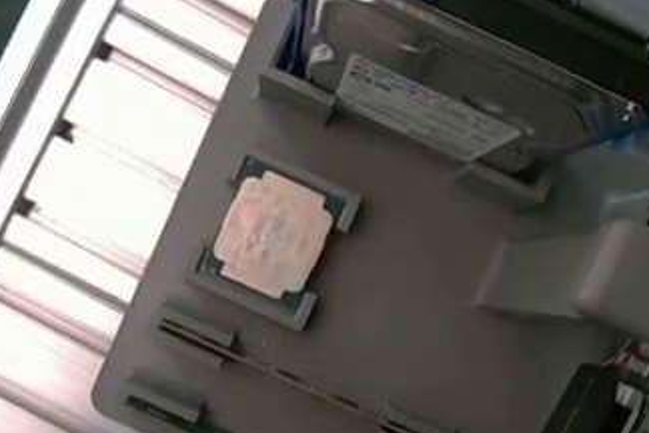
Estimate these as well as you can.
With the gripper opened to 90 millimeters, will the silver processor chip @ [275, 229] fit between the fingers? Yes
How far into the scene is the silver processor chip @ [275, 229], counting from the camera, in mm? Digits only. 342
